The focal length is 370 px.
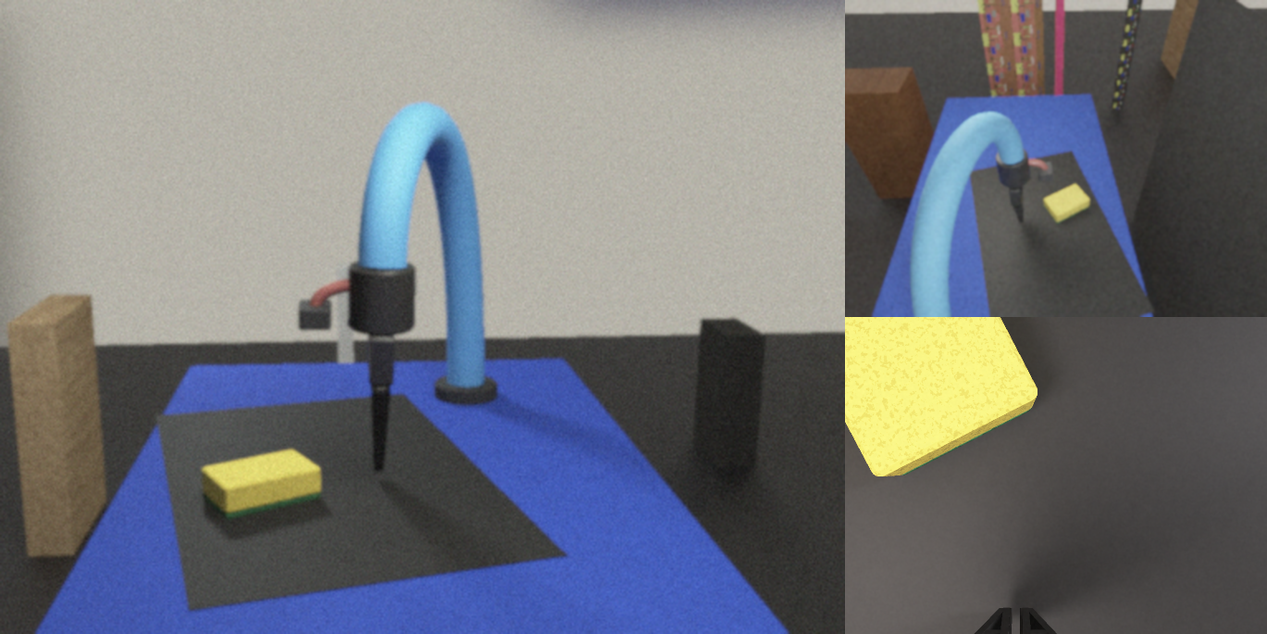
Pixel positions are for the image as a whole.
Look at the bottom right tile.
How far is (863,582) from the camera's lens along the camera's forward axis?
0.541 feet

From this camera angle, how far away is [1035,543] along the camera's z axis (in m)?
0.175

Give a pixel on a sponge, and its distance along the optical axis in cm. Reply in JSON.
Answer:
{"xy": [902, 343], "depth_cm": 13.3}

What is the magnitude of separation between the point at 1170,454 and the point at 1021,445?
72 mm

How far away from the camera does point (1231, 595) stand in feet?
0.617

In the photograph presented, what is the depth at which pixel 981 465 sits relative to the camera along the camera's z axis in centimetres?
17.1

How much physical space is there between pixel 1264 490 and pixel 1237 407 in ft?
0.140

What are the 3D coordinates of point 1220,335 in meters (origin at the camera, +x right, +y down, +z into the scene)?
(0.080, -0.068, 0.185)

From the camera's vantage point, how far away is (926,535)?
0.168m

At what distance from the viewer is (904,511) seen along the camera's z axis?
16.7cm

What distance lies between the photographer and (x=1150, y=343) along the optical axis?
0.592 ft

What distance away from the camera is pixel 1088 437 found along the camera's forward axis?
0.177m

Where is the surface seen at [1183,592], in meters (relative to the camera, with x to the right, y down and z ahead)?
(0.061, 0.056, 0.185)
